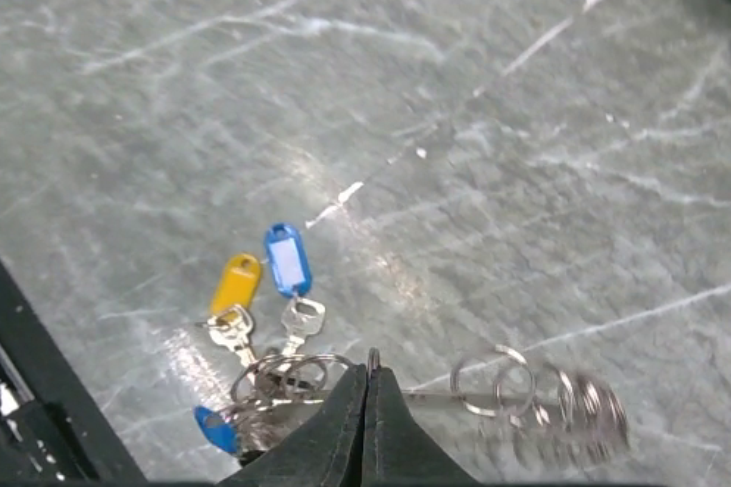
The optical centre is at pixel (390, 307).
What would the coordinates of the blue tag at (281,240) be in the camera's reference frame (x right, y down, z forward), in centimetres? (-6.7, -4.2, 36.1)
